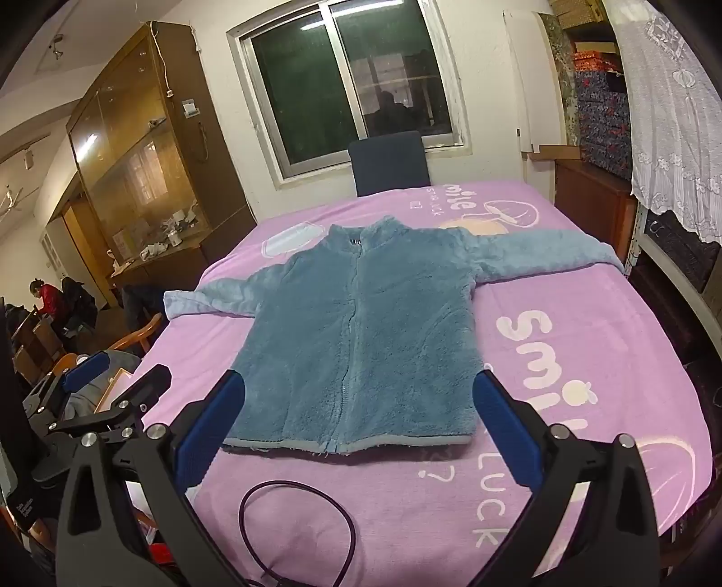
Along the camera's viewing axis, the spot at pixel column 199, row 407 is 7.5 centimetres out.
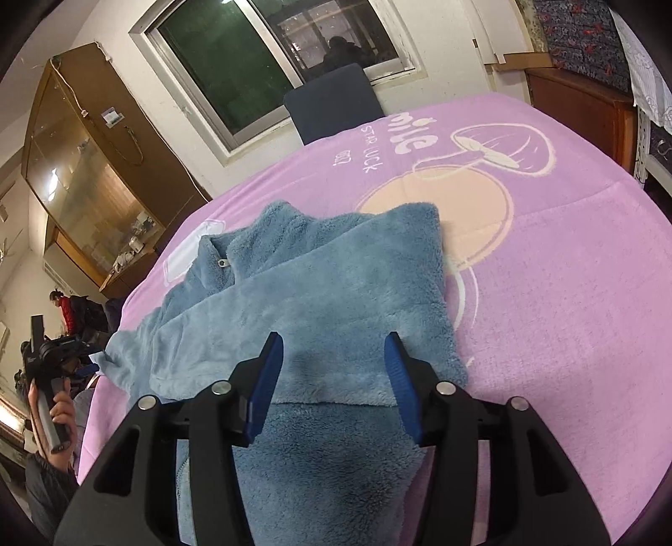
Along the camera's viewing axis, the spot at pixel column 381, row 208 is 25.4 centimetres out.
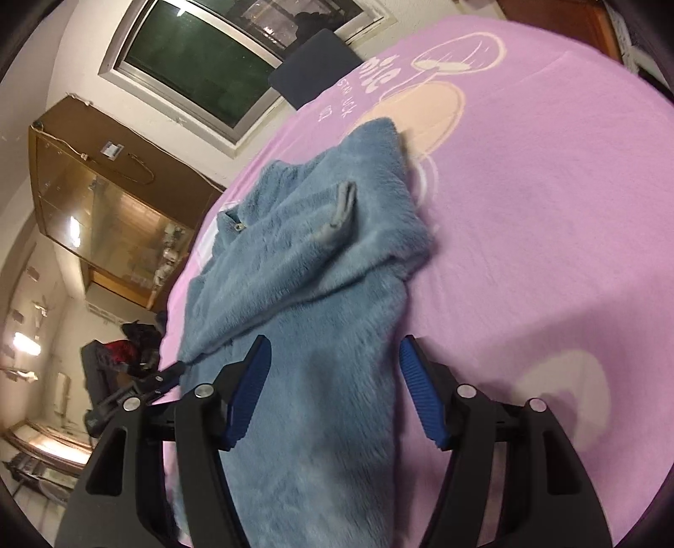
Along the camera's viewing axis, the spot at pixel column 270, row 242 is 20.8 centimetres out.
